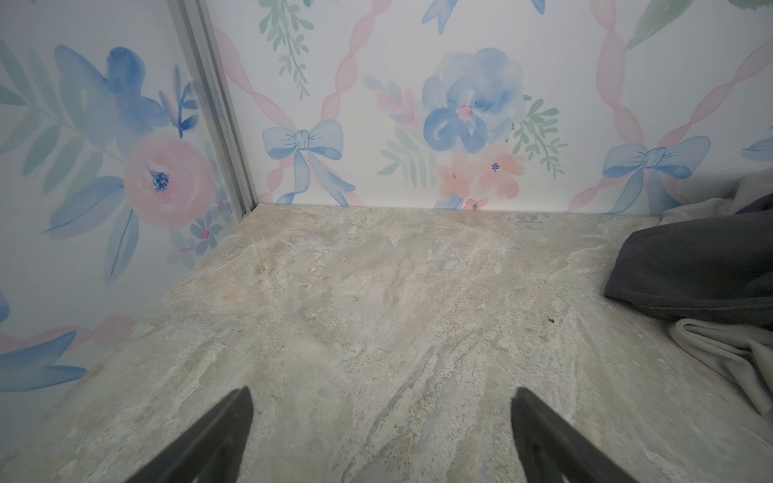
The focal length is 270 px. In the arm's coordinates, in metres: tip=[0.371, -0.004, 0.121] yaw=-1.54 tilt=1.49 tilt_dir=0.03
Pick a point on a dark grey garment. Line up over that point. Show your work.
Dark grey garment: pixel (693, 269)
Going straight down, the gripper lands: below the image
Gap right in the image ≈ 0.304 m
Gap up in the image ≈ 0.155 m
Image right, in the arm's axes = (cos(yaw), sin(yaw)) = (cos(-1.54), sin(-1.54)) = (0.031, -1.000)
Image up, in the arm's axes = (-sin(yaw), cos(yaw)) = (1.000, 0.031)
Move = gap right × image right + gap up × image up = 0.304 × (0.031, -1.000) + 0.155 × (1.000, 0.031) = (0.164, -0.299) m
New position = tip + move = (0.371, -0.004) + (0.164, -0.299) = (0.535, -0.303) m
Distance to move = √(0.164² + (-0.299)²) = 0.341 m
Lined up to begin with (within 0.02 m)? 0.341 ≥ 0.02, so no
